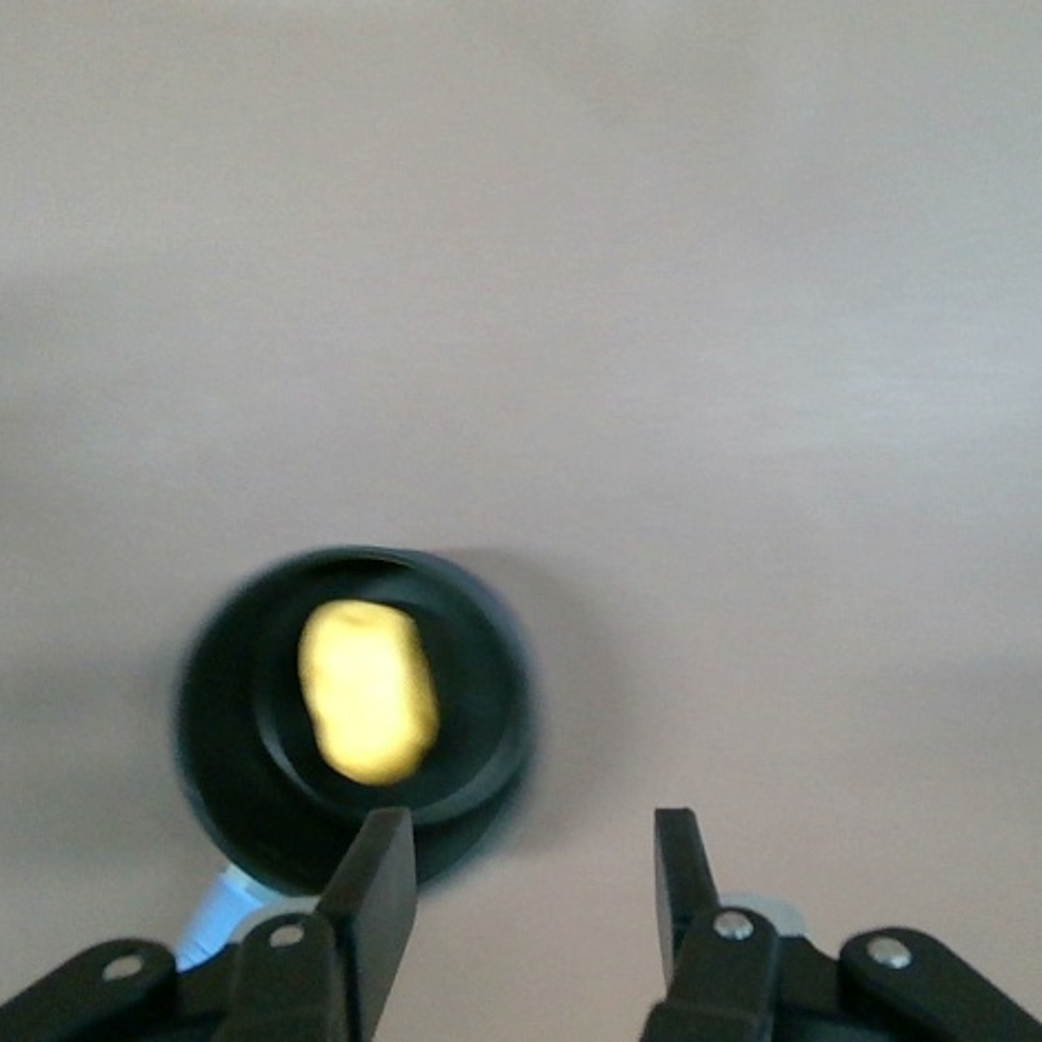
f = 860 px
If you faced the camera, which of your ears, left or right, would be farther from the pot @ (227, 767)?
Left.
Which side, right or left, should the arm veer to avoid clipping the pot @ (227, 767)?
Right.
